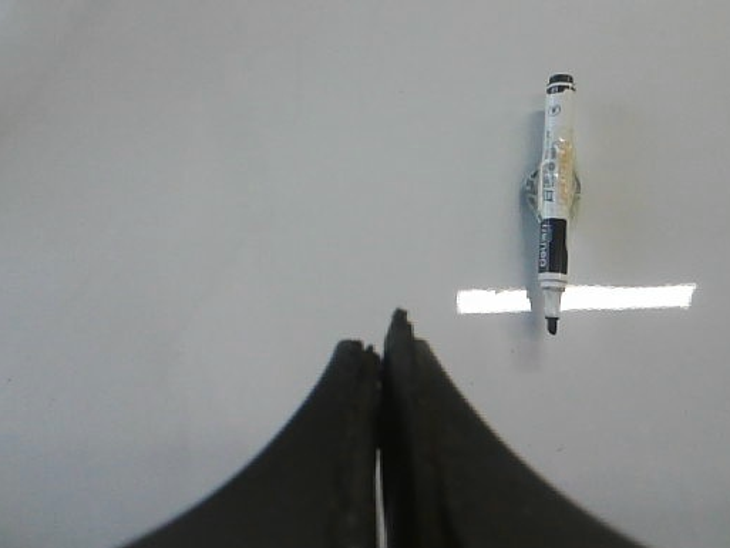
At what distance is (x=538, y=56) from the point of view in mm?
386

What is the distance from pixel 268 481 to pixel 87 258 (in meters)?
0.34

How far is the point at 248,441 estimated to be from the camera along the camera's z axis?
1.209 feet

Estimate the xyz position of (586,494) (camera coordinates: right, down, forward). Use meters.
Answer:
(0.112, 0.110, 0.357)

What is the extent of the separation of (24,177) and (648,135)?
345 mm

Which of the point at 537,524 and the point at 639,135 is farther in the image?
the point at 639,135

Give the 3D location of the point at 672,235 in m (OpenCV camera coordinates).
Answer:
(0.164, -0.021, 0.370)

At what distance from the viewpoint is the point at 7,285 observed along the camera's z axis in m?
0.39

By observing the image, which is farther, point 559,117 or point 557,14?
point 557,14

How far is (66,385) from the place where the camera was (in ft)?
1.24

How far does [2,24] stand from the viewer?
0.41m

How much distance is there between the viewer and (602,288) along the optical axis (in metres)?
0.37

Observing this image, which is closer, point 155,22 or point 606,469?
point 606,469

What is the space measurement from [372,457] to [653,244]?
31.8 cm

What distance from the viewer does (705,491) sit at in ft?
1.16

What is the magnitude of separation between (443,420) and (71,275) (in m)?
0.34

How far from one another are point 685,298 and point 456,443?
319mm

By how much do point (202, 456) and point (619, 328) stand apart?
0.23 metres

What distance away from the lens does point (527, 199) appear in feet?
1.24

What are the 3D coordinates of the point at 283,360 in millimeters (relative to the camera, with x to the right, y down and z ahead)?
(-43, 46, 373)

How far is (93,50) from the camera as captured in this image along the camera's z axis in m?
0.40

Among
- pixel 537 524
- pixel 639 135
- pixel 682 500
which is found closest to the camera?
pixel 537 524

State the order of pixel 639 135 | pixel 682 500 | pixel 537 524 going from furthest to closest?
pixel 639 135 > pixel 682 500 > pixel 537 524
